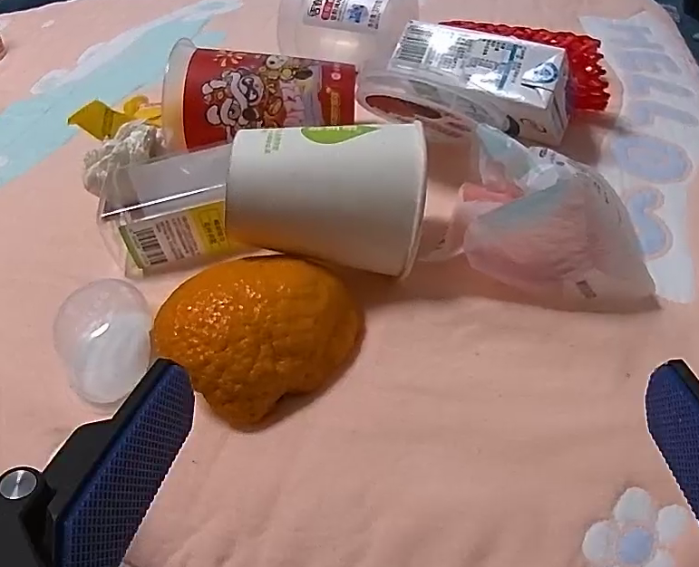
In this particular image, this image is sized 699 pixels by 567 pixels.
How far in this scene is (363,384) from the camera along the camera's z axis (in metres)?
0.237

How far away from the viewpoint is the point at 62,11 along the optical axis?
2.465 ft

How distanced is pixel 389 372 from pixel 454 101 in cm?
16.3

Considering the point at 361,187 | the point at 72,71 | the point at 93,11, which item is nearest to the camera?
the point at 361,187

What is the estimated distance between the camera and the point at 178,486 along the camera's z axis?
0.701 feet

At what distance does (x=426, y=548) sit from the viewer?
0.612 ft

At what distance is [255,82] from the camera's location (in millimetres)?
310

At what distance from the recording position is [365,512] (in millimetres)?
199

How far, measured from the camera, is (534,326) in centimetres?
24.3

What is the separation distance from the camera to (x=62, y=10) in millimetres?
759

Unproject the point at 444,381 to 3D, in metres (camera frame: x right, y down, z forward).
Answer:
(0.039, 0.042, 0.232)

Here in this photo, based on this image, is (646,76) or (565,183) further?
(646,76)

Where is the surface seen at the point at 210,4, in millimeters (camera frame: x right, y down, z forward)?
(-187, -348, 634)

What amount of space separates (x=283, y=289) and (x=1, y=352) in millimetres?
184

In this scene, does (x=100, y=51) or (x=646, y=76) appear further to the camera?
(x=100, y=51)

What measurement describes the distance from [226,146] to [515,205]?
177 mm

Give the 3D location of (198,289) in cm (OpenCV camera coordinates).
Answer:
(-6.5, 0.4, 23.4)

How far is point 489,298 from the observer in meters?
0.258

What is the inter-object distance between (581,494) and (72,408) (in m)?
0.228

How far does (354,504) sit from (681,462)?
13.6cm

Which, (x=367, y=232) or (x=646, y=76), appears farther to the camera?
(x=646, y=76)

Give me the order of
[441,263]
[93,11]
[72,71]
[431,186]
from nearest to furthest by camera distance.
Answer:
[441,263]
[431,186]
[72,71]
[93,11]

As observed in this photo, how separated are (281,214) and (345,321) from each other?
0.054 m
